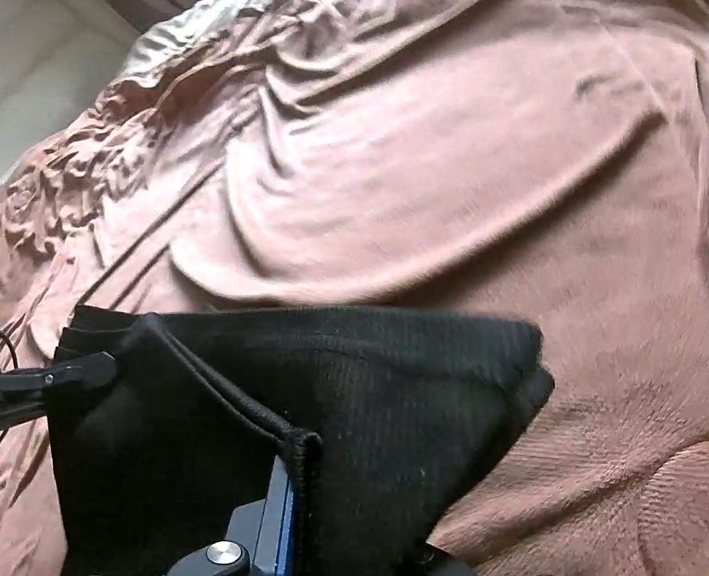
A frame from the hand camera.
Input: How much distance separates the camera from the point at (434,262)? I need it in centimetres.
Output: 19.5 centimeters
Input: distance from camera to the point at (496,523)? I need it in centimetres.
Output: 11.6 centimeters
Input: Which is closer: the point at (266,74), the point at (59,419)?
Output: the point at (59,419)
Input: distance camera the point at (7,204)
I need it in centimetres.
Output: 71.3 centimeters
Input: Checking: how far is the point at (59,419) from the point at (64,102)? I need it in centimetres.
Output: 148.0 centimeters
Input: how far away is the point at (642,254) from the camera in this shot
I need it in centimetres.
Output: 15.1 centimeters
